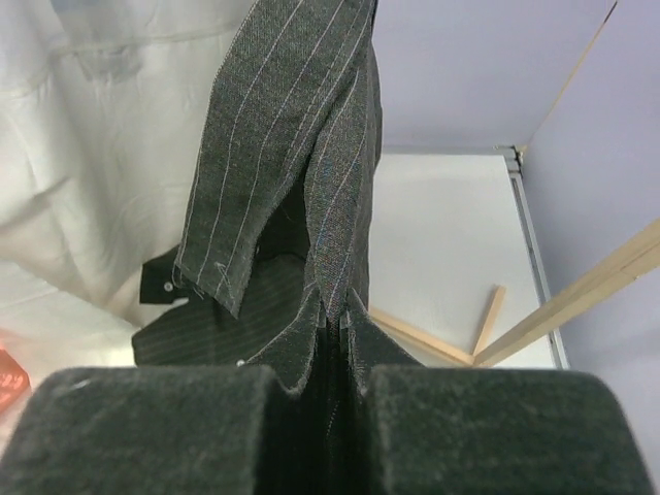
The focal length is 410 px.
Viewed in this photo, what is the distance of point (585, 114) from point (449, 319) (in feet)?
1.219

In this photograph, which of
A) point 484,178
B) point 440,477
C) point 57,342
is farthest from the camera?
point 484,178

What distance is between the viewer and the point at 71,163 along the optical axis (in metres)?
0.340

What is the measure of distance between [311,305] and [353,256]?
2.2 centimetres

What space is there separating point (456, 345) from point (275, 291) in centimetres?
27.5

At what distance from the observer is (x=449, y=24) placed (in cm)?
57.8

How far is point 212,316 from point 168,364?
0.291 feet

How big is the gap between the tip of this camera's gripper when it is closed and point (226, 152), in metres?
0.067

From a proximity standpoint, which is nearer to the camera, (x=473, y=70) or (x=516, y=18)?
(x=516, y=18)

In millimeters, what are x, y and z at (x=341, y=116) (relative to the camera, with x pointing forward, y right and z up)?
(138, 2, 47)

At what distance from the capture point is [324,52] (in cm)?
13.6

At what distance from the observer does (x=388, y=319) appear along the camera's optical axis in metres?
0.565

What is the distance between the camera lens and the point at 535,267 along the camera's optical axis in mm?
669

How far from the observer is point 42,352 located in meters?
0.522

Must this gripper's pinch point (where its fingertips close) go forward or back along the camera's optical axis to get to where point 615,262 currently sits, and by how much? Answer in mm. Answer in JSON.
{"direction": "forward", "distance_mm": 111}

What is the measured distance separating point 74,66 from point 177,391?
37.5 centimetres

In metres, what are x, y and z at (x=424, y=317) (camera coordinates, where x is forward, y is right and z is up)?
(0.613, 0.132, -0.097)

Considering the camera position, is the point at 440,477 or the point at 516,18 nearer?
the point at 440,477

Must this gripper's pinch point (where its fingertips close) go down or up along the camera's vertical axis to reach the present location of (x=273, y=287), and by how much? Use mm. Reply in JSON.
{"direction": "down", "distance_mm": 34}

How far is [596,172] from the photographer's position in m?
0.575

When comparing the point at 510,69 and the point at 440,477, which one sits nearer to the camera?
the point at 440,477

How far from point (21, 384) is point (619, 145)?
33.34 inches

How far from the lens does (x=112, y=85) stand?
346 mm

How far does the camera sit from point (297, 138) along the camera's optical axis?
5.57 inches

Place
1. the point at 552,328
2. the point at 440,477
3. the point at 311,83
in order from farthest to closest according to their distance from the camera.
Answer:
the point at 552,328 → the point at 311,83 → the point at 440,477

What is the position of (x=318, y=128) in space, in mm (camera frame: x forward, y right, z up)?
(139, -6, 43)

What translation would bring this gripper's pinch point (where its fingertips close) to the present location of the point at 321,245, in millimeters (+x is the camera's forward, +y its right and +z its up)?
(-21, -4, 18)
